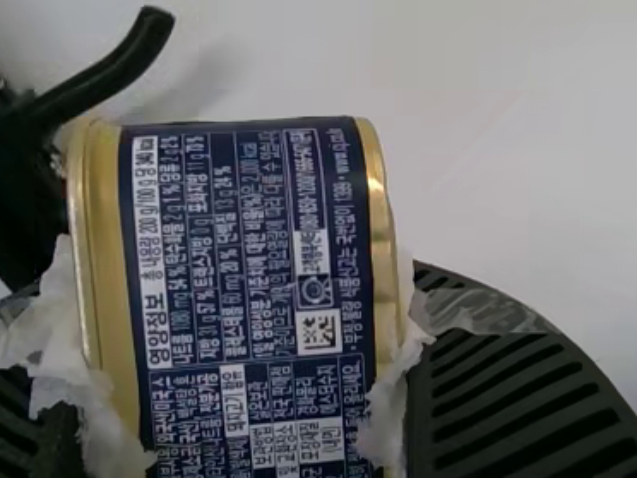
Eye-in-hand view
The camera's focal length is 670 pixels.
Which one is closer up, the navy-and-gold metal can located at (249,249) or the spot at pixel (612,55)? the navy-and-gold metal can located at (249,249)
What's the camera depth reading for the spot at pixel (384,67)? approx. 33.1 centimetres
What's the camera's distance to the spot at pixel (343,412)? approx. 10.1 centimetres
